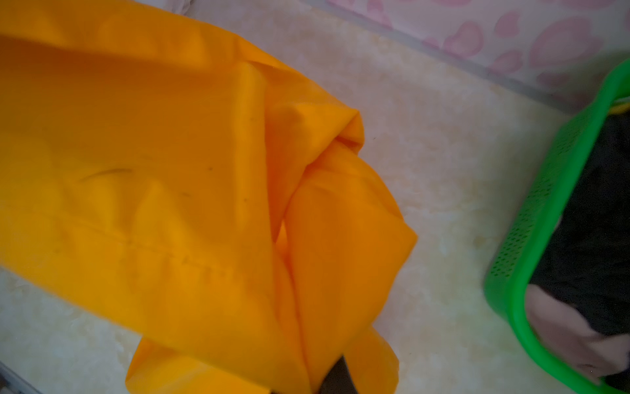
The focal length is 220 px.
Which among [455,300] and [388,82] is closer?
[455,300]

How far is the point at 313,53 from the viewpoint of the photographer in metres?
0.387

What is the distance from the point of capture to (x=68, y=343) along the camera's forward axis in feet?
1.051

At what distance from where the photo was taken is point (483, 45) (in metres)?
0.347

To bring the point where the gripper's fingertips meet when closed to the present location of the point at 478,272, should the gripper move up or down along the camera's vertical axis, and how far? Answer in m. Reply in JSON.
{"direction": "down", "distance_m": 0.051}

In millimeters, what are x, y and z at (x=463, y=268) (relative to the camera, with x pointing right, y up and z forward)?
(217, -97, 319)

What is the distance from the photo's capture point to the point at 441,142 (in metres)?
0.353

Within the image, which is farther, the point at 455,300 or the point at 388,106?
the point at 388,106

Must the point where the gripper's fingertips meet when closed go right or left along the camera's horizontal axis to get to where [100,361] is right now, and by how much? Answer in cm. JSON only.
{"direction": "left", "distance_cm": 30.3}

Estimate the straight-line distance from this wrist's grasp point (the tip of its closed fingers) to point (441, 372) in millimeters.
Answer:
318

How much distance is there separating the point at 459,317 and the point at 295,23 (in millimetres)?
518

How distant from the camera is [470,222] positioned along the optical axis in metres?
0.329

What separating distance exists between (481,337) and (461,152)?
0.824 ft

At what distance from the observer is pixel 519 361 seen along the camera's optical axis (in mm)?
297

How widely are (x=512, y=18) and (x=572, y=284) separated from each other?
32.9 centimetres

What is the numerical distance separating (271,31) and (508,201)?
1.547 ft

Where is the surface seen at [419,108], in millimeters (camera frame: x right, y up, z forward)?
(175, 135, 364)

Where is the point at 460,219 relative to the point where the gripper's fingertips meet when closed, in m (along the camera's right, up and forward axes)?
(0.222, 0.018, 0.236)

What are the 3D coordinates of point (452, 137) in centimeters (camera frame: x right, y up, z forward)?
(22.3, 8.9, 35.3)

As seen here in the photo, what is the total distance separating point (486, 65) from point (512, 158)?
153 millimetres

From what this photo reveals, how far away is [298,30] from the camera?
0.396m

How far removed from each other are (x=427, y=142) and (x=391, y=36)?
0.191m

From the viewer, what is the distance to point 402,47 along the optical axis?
0.384 meters

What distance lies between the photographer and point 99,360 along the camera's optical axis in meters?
0.315

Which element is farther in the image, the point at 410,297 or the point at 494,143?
the point at 494,143
